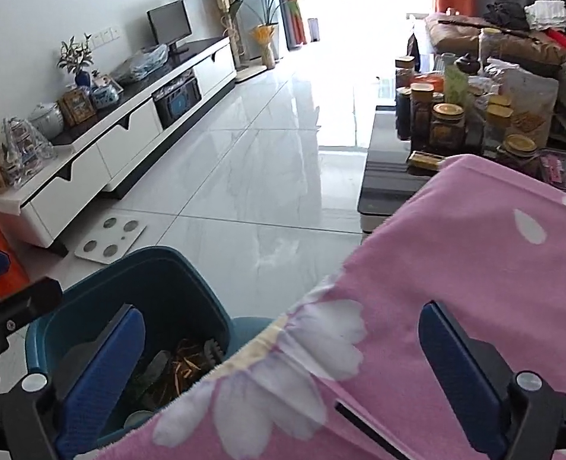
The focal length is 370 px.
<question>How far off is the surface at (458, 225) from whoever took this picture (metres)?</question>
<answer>~0.257 metres</answer>
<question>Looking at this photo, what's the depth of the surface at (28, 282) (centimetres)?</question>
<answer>~127.0 centimetres</answer>
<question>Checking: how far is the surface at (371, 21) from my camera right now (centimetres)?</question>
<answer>~346.0 centimetres</answer>
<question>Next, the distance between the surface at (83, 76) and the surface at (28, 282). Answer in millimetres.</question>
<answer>~1110 millimetres</answer>
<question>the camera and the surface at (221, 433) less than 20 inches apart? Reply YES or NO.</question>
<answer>YES</answer>
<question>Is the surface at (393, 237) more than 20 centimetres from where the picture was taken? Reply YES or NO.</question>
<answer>YES</answer>
